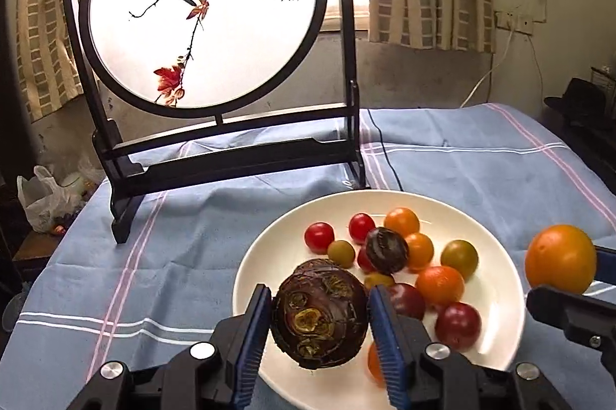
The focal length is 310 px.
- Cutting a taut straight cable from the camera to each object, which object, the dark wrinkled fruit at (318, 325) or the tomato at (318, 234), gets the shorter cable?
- the dark wrinkled fruit
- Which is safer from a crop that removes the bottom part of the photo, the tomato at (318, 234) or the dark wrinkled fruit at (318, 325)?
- the tomato
